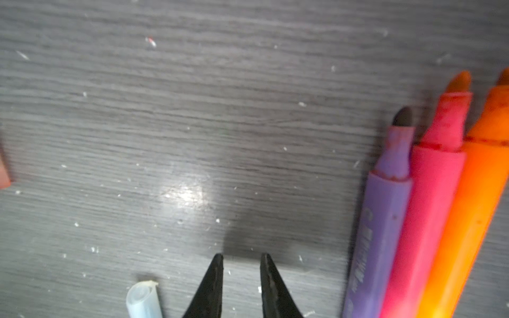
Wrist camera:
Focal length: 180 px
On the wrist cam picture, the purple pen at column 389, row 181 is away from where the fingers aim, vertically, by 4.9 cm up.
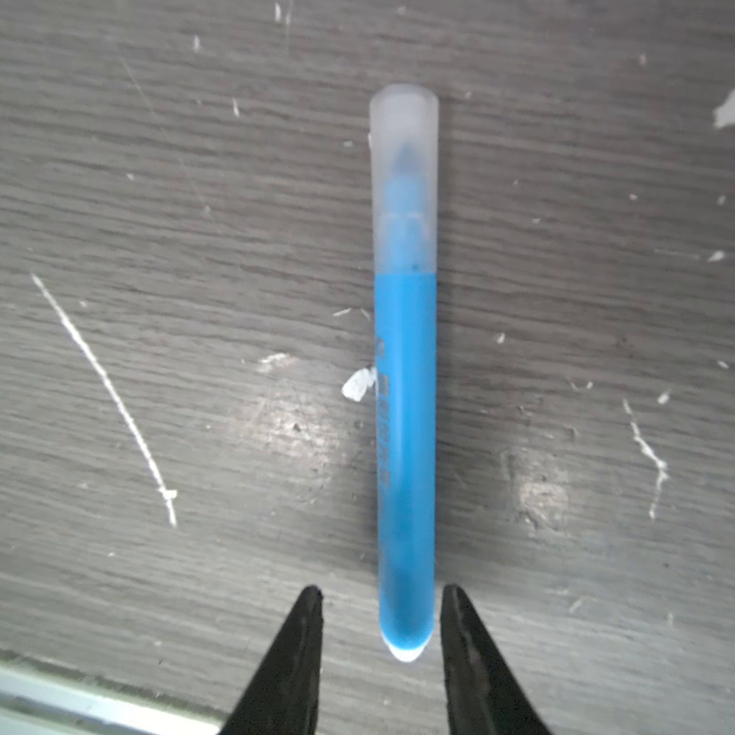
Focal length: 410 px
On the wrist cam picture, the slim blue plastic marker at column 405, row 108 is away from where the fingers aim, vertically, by 9.6 cm up.
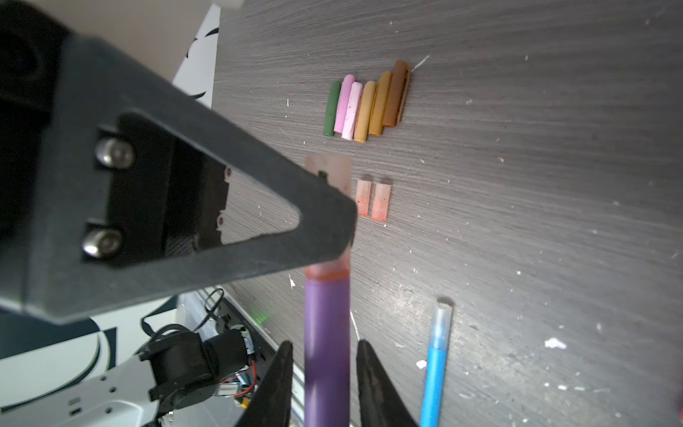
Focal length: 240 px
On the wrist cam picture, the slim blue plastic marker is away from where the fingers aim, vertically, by 11.3 cm down.
